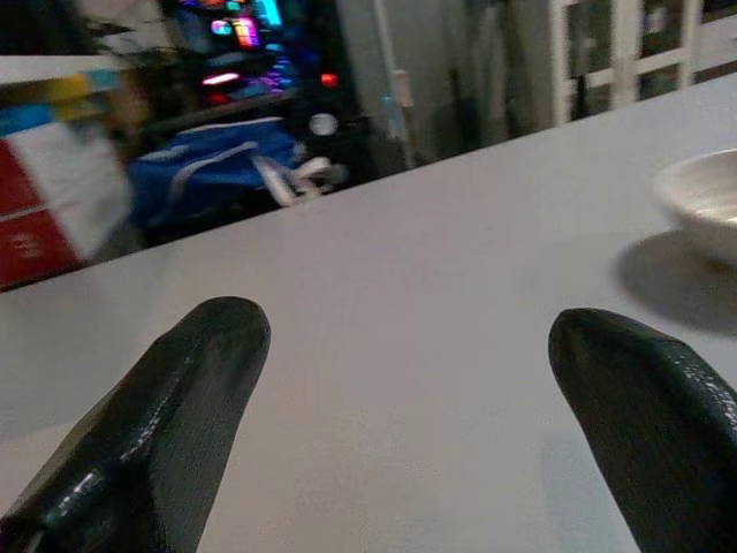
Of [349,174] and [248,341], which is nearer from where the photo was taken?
[248,341]

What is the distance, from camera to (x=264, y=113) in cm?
93.4

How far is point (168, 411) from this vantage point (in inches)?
2.49

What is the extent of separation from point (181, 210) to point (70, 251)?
6.72 inches

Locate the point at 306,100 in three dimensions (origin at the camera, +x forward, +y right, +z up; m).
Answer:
(0.929, -0.129, 0.349)

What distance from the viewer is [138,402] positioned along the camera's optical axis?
6.3 cm

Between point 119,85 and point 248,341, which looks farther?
point 119,85

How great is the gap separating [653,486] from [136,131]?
1.102 meters

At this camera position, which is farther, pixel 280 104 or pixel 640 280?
pixel 280 104

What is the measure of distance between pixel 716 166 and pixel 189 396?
0.418m

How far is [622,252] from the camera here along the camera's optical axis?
0.363 m

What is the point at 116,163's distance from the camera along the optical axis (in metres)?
0.922

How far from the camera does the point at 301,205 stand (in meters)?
0.696

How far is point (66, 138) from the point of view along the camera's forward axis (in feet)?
2.606

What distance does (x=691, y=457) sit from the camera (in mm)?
62

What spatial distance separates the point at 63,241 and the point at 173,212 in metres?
0.160

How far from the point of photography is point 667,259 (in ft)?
1.112

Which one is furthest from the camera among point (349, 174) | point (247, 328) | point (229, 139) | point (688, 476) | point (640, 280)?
point (349, 174)

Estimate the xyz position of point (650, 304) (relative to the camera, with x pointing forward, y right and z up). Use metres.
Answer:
(0.302, 0.179, -0.018)

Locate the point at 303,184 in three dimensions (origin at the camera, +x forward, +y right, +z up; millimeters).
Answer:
(764, -111, 150)

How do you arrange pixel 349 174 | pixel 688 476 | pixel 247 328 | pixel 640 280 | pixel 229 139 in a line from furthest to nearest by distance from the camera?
pixel 349 174
pixel 229 139
pixel 640 280
pixel 247 328
pixel 688 476

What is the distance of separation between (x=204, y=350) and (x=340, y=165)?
92.8cm
